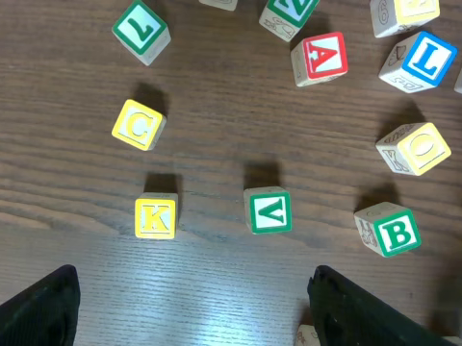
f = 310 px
- Suppose the picture were reflected as in a mirror. Where would the block located at (422, 57) sit relative to the gripper, right or left? Answer in JSON.
- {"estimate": "left"}
- Putting the block located at (422, 57) and the yellow cube located at (139, 125) in a lunchbox without changing their sideways order in the image, on which side does the block located at (422, 57) end up: left or right? Answer in JSON.
- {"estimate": "right"}
